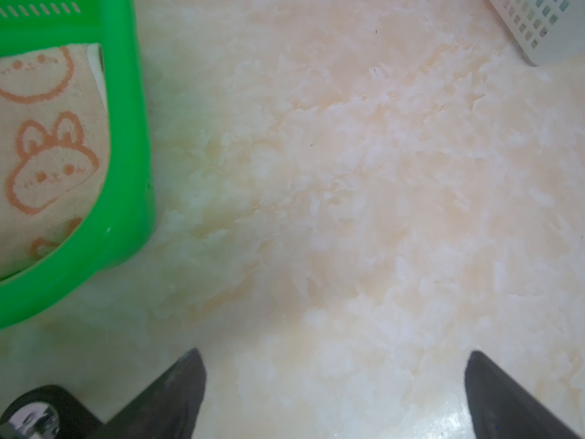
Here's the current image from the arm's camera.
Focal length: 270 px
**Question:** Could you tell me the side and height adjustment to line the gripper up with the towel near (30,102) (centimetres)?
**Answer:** left: 19.2 cm, then up: 6.8 cm

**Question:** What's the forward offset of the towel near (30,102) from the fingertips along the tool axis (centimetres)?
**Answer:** 12.6 cm

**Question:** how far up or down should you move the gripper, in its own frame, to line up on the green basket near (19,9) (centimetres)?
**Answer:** up: 12.5 cm

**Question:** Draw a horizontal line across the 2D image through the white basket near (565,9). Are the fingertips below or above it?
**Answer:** below

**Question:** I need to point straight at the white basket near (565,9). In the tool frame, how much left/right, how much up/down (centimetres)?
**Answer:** right: 20.6 cm, then up: 12.8 cm

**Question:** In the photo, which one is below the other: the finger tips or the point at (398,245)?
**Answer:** the finger tips

